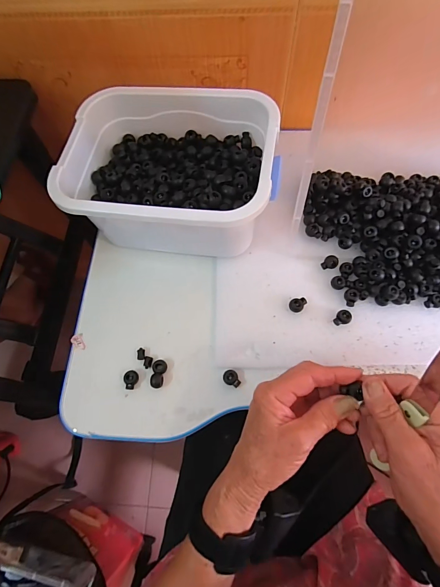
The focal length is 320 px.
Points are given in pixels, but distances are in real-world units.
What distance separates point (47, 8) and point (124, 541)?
1044 mm

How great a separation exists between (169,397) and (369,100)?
439 millimetres

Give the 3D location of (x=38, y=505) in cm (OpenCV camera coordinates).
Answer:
(-49.2, 57.2, 87.3)

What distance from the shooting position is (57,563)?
1.940 feet

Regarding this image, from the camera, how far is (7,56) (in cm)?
45.1

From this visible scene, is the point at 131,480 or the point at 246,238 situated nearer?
the point at 246,238

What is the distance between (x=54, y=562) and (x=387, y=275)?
0.752m

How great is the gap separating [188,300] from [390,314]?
0.842 feet

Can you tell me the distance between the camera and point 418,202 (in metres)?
0.424

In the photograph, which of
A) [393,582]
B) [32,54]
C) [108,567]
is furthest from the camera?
[108,567]

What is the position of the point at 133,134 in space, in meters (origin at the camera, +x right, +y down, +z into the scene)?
(-0.124, -0.228, 0.464)

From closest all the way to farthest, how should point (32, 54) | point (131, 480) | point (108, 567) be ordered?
1. point (32, 54)
2. point (108, 567)
3. point (131, 480)

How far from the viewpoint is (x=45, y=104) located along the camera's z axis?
508 mm

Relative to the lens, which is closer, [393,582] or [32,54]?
[393,582]

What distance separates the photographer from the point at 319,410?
0.281 m

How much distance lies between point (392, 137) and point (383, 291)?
0.215 meters

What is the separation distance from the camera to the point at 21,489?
0.966 m

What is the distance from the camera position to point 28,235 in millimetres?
554

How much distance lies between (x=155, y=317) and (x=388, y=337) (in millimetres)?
295

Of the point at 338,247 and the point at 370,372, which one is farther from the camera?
the point at 338,247

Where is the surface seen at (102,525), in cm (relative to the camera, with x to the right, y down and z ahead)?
(-29.4, 58.2, 80.9)

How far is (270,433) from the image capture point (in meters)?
0.269

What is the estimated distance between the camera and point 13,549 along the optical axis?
0.599 m
